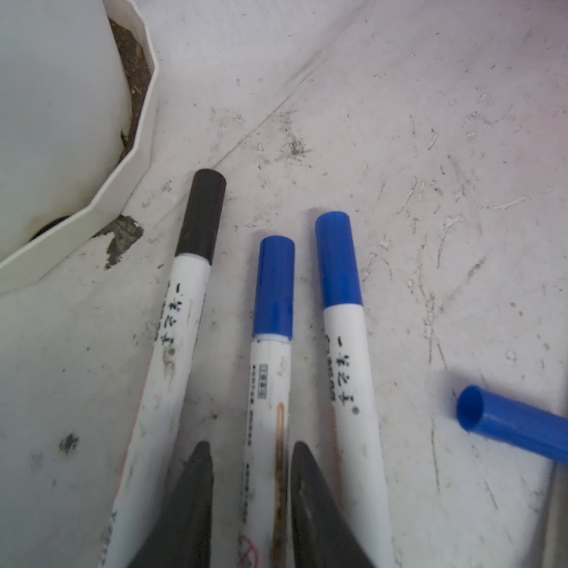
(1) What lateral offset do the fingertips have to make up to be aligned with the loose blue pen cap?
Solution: About 0.083 m to the right, I think.
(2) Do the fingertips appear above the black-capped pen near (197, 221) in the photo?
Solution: Nope.
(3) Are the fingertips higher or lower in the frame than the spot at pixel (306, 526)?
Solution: In the frame, the fingertips appear higher than the spot at pixel (306, 526).
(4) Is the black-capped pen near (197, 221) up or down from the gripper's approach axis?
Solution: It's up.
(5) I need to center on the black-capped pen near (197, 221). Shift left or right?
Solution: I'm going with left.
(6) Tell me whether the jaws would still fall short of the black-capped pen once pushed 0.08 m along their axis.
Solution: Nope
